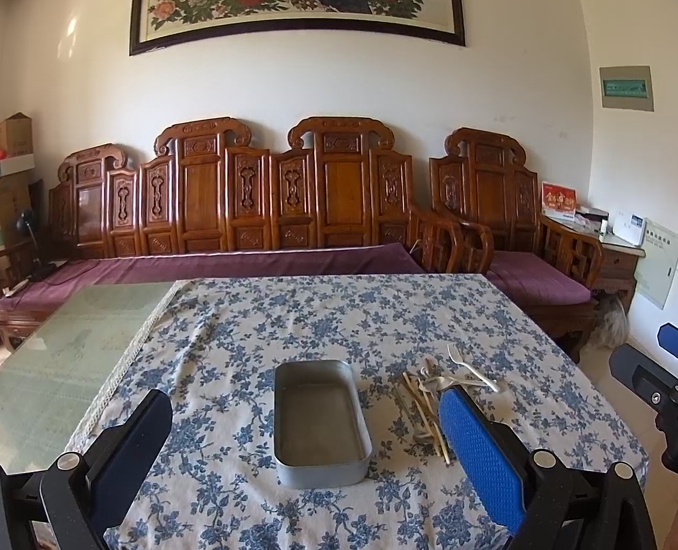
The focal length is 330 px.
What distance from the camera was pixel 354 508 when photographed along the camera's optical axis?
0.333 meters

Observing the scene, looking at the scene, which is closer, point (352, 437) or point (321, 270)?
point (352, 437)

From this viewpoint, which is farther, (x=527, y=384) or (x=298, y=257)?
(x=298, y=257)

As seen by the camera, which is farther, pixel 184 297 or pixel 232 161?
pixel 232 161

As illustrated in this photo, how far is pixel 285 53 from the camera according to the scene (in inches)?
55.00

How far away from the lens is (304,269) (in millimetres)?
1340

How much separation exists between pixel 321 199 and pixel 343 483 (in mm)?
1384

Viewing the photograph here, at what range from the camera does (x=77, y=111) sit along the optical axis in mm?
1315

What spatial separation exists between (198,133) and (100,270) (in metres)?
0.844

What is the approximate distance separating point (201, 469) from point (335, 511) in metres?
0.191

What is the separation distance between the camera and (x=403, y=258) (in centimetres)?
145.6

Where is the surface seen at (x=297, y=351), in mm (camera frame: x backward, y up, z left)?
(-643, -153, 81)

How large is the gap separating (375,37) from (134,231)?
1.643 m

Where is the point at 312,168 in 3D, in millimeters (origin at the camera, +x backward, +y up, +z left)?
(-1561, 523, 120)

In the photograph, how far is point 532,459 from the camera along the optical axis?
69mm

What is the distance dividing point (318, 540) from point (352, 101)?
1715 millimetres

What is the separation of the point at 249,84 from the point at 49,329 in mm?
1420

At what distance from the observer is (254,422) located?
1.509 feet

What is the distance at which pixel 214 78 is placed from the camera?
4.595 feet

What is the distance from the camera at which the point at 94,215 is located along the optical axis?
1.480 metres

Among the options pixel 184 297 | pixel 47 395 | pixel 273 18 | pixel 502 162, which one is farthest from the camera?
pixel 502 162

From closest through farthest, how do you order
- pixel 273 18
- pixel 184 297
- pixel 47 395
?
1. pixel 47 395
2. pixel 184 297
3. pixel 273 18

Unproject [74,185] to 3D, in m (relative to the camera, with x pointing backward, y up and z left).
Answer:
(-1.428, 0.563, 1.520)
